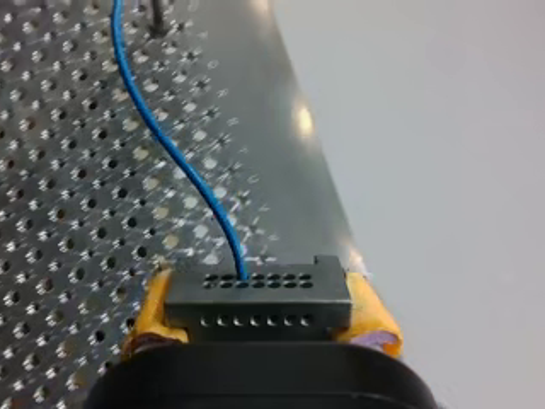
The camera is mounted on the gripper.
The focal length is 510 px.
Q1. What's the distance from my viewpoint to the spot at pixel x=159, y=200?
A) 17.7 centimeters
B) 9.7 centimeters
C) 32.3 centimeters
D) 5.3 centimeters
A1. C) 32.3 centimeters

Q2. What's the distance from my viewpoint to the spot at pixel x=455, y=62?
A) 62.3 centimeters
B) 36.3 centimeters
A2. B) 36.3 centimeters

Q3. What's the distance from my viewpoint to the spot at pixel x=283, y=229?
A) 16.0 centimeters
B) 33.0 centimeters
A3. B) 33.0 centimeters

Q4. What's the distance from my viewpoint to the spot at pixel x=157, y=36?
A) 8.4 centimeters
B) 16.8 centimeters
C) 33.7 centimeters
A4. C) 33.7 centimeters

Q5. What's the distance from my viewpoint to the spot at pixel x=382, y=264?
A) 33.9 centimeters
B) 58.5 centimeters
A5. A) 33.9 centimeters

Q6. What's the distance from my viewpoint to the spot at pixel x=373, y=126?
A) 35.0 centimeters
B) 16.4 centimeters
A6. A) 35.0 centimeters

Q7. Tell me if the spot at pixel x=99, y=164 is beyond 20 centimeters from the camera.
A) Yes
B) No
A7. A) Yes

